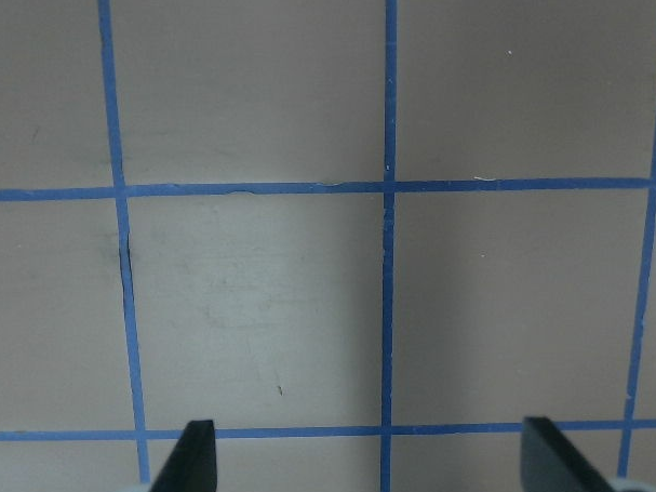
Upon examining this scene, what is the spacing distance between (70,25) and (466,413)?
19.74 inches

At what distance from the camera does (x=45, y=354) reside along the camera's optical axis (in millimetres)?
473

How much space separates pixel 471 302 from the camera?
46.9 cm

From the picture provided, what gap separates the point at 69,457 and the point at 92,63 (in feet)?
1.233

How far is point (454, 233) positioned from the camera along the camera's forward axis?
1.499 ft

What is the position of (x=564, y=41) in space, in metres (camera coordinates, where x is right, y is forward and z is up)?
(0.203, 0.428, 0.175)

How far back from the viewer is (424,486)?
503 millimetres

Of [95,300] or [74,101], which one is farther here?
[95,300]

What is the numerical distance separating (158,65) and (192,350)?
259 millimetres

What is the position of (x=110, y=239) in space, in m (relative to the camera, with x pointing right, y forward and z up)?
(-0.197, 0.454, 0.006)

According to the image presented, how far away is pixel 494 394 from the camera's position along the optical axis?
1.593 ft

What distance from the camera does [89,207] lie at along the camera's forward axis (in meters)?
0.448

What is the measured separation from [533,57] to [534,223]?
144 mm

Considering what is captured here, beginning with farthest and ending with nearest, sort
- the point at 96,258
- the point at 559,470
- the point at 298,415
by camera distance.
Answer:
the point at 298,415 > the point at 96,258 > the point at 559,470

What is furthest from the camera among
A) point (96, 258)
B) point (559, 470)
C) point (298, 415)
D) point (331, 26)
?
point (298, 415)

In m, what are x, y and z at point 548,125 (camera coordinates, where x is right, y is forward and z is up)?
(0.194, 0.440, 0.106)

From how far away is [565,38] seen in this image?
1.402ft

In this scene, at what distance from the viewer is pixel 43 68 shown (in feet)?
1.400

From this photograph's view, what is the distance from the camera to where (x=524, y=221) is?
1.494 ft

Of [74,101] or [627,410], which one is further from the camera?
[627,410]

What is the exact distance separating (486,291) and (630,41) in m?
0.248

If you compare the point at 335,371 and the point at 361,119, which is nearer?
the point at 361,119

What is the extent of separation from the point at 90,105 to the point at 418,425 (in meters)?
0.423
